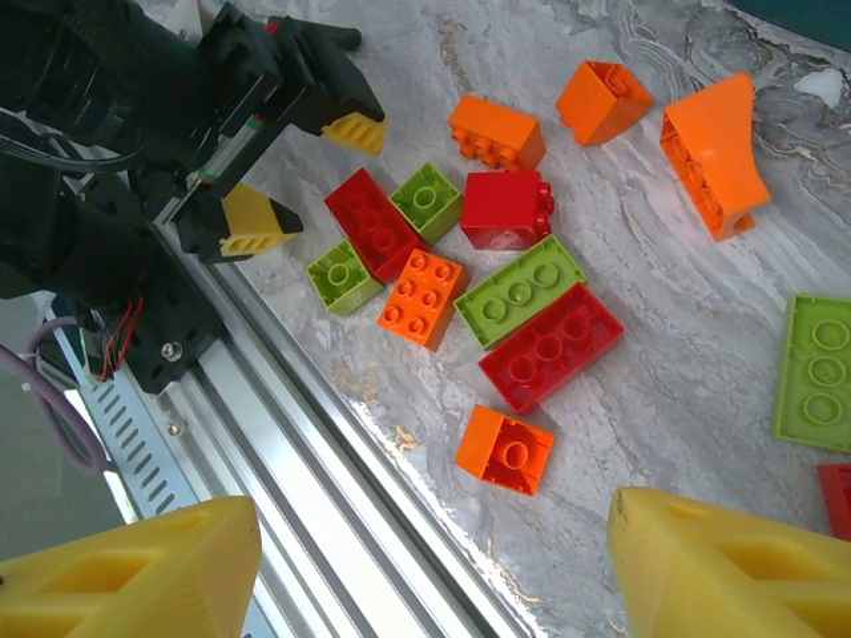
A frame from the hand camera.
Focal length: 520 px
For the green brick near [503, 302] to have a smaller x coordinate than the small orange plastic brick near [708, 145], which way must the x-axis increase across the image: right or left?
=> right
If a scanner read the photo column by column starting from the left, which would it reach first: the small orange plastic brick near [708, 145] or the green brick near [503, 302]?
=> the green brick
